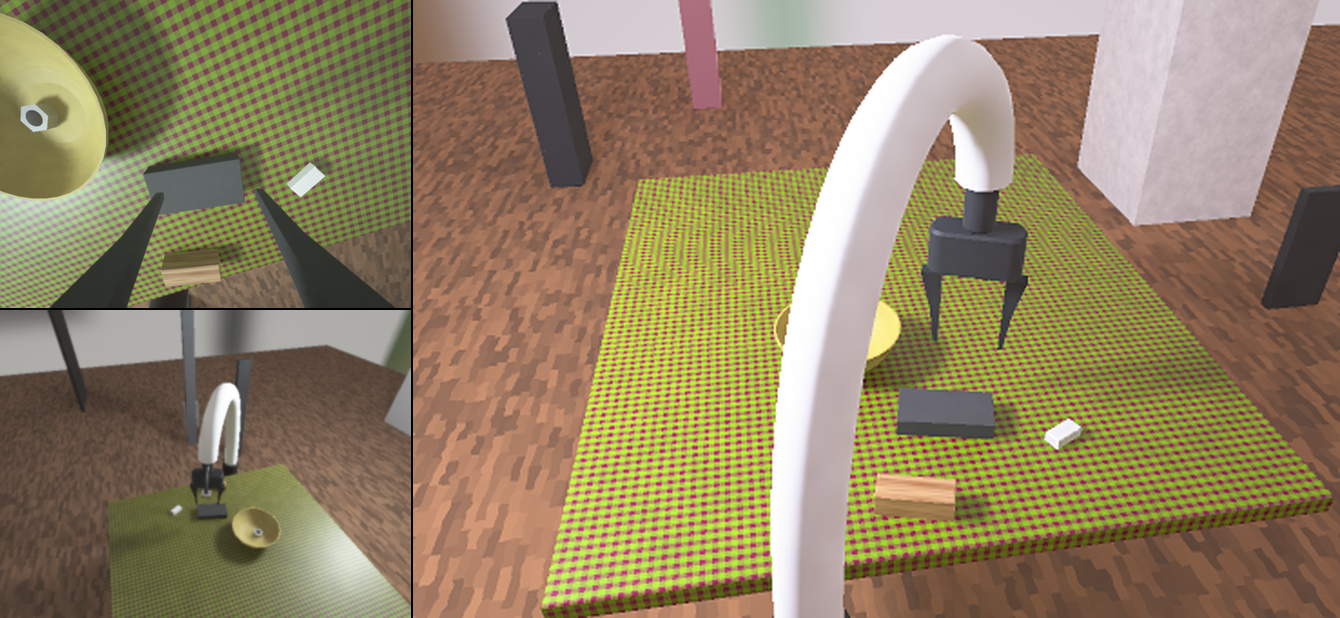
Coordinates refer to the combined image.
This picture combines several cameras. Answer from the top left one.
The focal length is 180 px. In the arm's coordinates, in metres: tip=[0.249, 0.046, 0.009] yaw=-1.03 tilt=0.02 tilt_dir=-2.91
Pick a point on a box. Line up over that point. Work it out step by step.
Box: pixel (197, 183)
Where the gripper would land: (208, 154)
Offset right in the picture ≈ -0.016 m
Offset up in the picture ≈ -0.032 m
Picture right, in the arm's axes = (cos(yaw), sin(yaw)) = (cos(-1.03), sin(-1.03)) = (0.515, -0.857)
Picture up, in the arm's axes = (-sin(yaw), cos(yaw)) = (0.857, 0.515)
Move = offset right × picture right + offset up × picture up = -0.016 × (0.515, -0.857) + (-0.032) × (0.857, 0.515) = (-0.036, -0.003) m
Target = tip + move = (0.249, 0.046) + (-0.036, -0.003) = (0.213, 0.043) m
Distance to move = √((-0.036)² + (-0.003)²) = 0.036 m
Lined up to begin with (within 0.02 m)? 0.036 ≥ 0.02, so no
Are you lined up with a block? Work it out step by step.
Block: pixel (306, 179)
Where the gripper would land: (208, 154)
Offset right in the picture ≈ 0.139 m
Offset up in the picture ≈ -0.040 m
Picture right, in the arm's axes = (cos(yaw), sin(yaw)) = (cos(-1.03), sin(-1.03)) = (0.515, -0.857)
Picture up, in the arm's axes = (-sin(yaw), cos(yaw)) = (0.857, 0.515)
Move = offset right × picture right + offset up × picture up = 0.139 × (0.515, -0.857) + (-0.040) × (0.857, 0.515) = (0.037, -0.140) m
Target = tip + move = (0.249, 0.046) + (0.037, -0.140) = (0.286, -0.094) m
Distance to move = √(0.037² + (-0.140)²) = 0.145 m
Lined up (within 0.02 m)? 0.145 ≥ 0.02, so no
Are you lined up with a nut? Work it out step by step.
Nut: pixel (34, 119)
Where the gripper would land: (208, 154)
Offset right in the picture ≈ -0.226 m
Offset up in the picture ≈ 0.062 m
Picture right, in the arm's axes = (cos(yaw), sin(yaw)) = (cos(-1.03), sin(-1.03)) = (0.515, -0.857)
Picture up, in the arm's axes = (-sin(yaw), cos(yaw)) = (0.857, 0.515)
Move = offset right × picture right + offset up × picture up = -0.226 × (0.515, -0.857) + 0.062 × (0.857, 0.515) = (-0.063, 0.226) m
Target = tip + move = (0.249, 0.046) + (-0.063, 0.226) = (0.186, 0.272) m
Distance to move = √((-0.063)² + 0.226²) = 0.235 m
Lined up (within 0.02 m)? 0.235 ≥ 0.02, so no
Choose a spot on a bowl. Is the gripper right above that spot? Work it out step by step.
Bowl: pixel (66, 92)
Where the gripper would land: (208, 154)
Offset right in the picture ≈ -0.179 m
Offset up in the picture ≈ 0.094 m
Picture right, in the arm's axes = (cos(yaw), sin(yaw)) = (cos(-1.03), sin(-1.03)) = (0.515, -0.857)
Picture up, in the arm's axes = (-sin(yaw), cos(yaw)) = (0.857, 0.515)
Move = offset right × picture right + offset up × picture up = -0.179 × (0.515, -0.857) + 0.094 × (0.857, 0.515) = (-0.012, 0.202) m
Target = tip + move = (0.249, 0.046) + (-0.012, 0.202) = (0.237, 0.248) m
Distance to move = √((-0.012)² + 0.202²) = 0.202 m
Lined up (within 0.02 m)? 0.202 ≥ 0.02, so no
